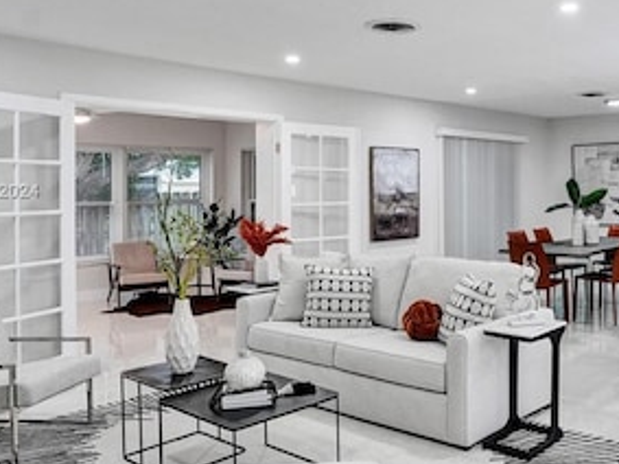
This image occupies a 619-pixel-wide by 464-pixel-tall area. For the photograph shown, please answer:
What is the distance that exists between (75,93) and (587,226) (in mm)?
5180

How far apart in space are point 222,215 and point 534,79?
206 inches

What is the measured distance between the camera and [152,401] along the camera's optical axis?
4820 mm

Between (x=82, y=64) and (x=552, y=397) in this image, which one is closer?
(x=552, y=397)

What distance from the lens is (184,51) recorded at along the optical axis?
5.55m

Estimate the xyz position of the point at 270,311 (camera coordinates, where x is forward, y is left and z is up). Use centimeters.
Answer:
(524, 25, -58)

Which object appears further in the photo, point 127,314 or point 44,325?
point 127,314

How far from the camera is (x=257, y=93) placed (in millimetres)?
6620

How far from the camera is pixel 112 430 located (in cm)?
438

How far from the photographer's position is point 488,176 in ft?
30.4

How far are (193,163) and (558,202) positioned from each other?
5.60 m

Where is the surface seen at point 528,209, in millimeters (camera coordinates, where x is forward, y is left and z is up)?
(9949, -3373, 350)

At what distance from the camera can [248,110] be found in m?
6.55

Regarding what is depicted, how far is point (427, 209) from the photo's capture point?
8.29 meters

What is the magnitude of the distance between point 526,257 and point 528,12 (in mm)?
3226

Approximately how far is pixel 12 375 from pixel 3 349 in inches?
26.2

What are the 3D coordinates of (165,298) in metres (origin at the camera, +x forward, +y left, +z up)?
(9.26, 1.74, -0.82)

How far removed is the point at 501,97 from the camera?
775 centimetres

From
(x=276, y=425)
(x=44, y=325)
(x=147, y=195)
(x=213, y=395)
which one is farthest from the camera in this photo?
(x=147, y=195)

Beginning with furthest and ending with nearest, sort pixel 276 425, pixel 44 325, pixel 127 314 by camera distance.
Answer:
pixel 127 314, pixel 44 325, pixel 276 425

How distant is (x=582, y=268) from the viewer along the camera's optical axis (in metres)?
7.10

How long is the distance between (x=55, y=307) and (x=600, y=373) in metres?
4.07
